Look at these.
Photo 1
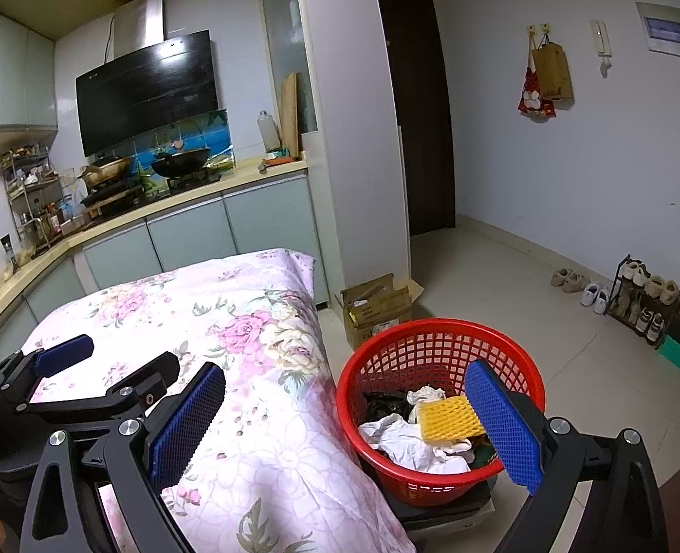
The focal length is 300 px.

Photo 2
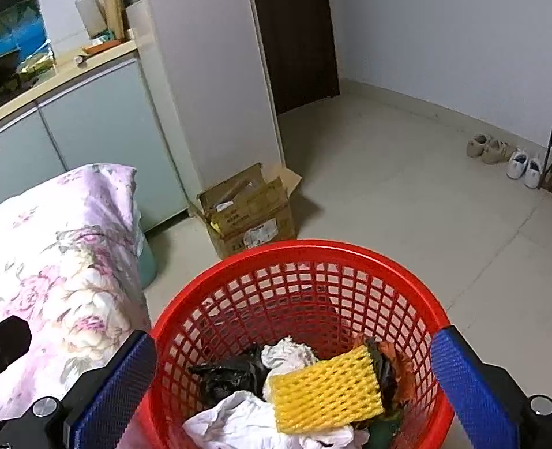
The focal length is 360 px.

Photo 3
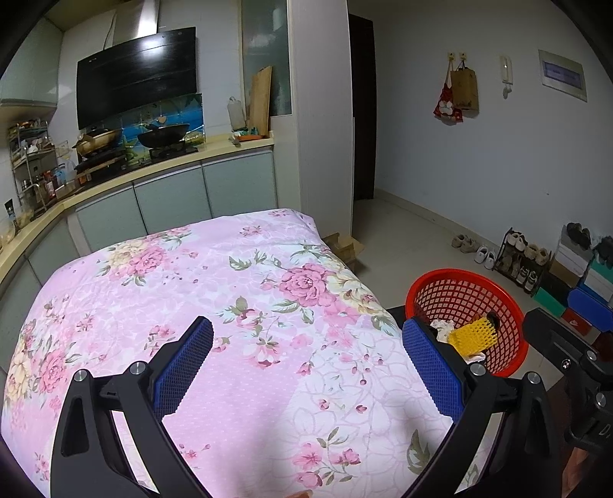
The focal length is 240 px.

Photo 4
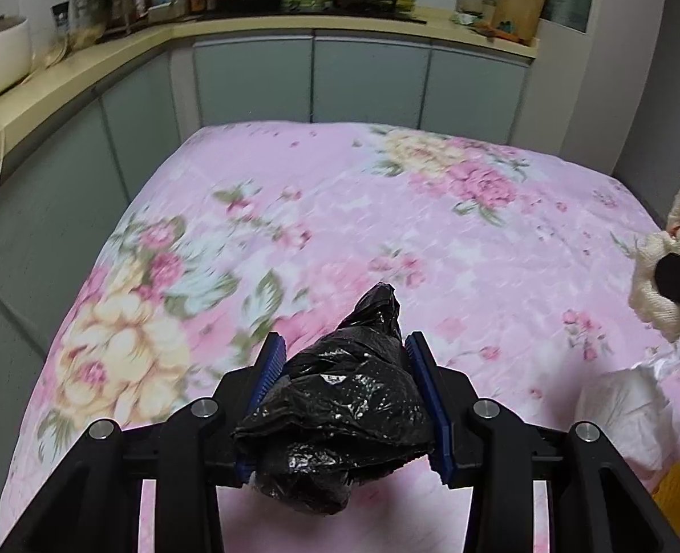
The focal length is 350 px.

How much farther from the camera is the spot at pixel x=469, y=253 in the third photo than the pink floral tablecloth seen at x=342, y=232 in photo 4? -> 1.24 m
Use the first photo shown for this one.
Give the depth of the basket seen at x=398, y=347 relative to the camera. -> 0.35 m
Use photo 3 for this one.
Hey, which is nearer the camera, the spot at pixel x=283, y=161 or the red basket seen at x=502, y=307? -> The red basket seen at x=502, y=307
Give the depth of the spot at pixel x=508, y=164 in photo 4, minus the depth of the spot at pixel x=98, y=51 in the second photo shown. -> -0.63 m
